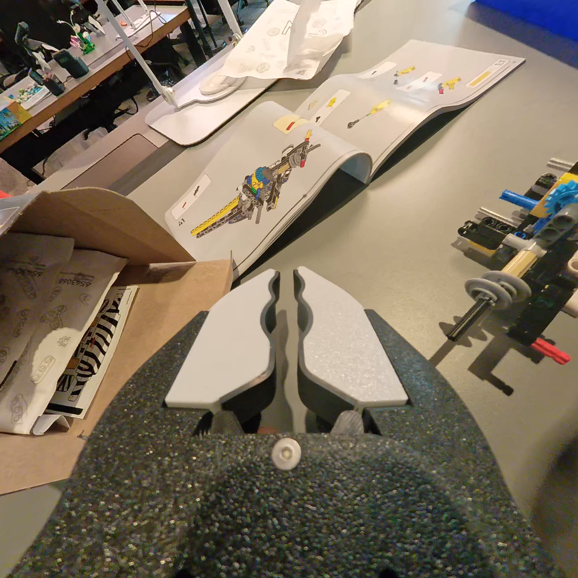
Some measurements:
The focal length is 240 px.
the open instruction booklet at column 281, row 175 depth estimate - 19.7 cm
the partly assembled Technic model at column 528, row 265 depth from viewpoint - 11.0 cm
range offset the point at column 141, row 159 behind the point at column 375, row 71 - 6.1 cm
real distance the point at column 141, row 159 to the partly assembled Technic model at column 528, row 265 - 41.4 cm
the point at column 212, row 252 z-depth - 21.2 cm
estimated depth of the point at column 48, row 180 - 37.6 cm
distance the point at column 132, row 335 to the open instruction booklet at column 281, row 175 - 17.7 cm
